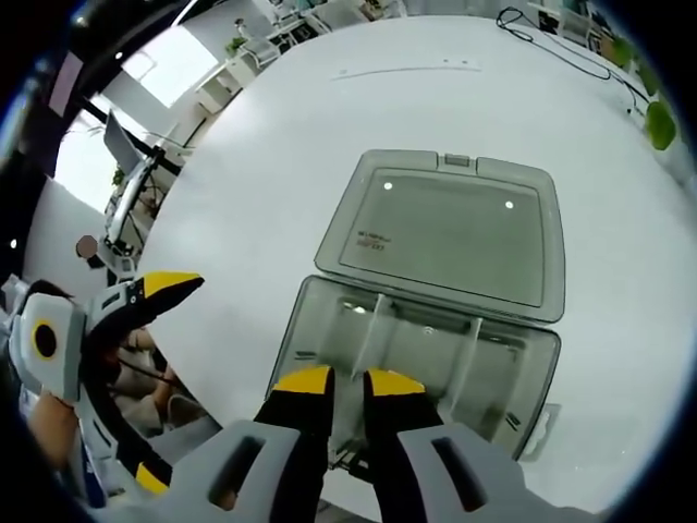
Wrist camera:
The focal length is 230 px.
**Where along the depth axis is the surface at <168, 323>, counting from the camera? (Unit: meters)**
0.28 m

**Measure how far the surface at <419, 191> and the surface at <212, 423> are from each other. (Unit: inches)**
13 in

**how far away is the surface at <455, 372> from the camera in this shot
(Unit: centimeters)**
13 cm

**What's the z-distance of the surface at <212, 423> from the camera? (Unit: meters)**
0.19 m

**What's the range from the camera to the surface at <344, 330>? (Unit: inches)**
7 in

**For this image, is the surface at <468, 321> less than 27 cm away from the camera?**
yes

